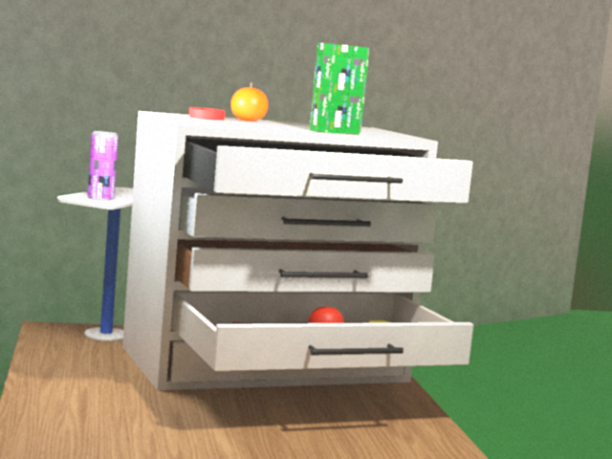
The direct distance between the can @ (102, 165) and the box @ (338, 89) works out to 0.50m.
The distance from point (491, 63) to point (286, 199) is 4.56m.
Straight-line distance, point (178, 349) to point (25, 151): 2.74m.
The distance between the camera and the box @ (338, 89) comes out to 2.04m.
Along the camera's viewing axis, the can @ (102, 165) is 2.14m out.
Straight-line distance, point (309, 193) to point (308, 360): 0.28m.
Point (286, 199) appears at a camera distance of 1.92m.
